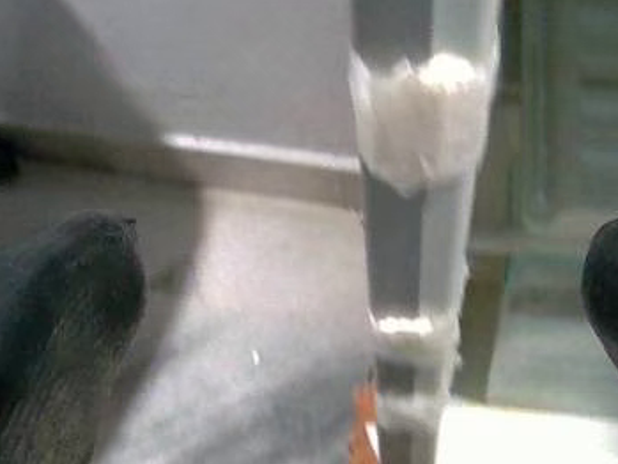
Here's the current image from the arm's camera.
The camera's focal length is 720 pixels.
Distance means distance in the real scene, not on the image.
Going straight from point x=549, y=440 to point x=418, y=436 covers 195 mm.
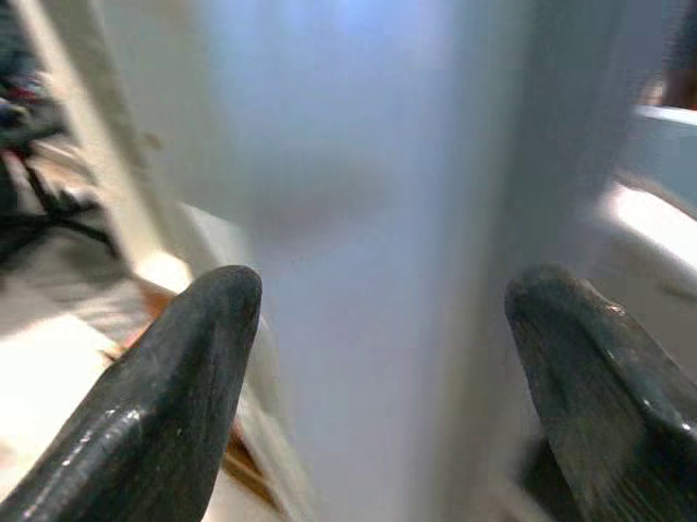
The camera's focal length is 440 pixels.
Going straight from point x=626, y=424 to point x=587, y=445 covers 10 mm.
